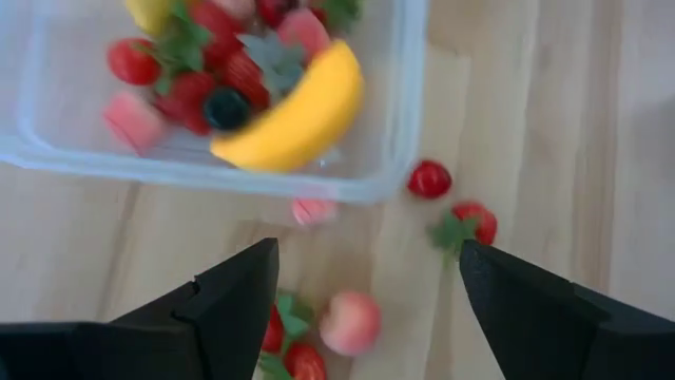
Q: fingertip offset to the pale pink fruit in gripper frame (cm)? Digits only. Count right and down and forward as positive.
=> (-0.5, 7.4, 5.4)
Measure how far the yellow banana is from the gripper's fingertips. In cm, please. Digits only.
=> 11.5
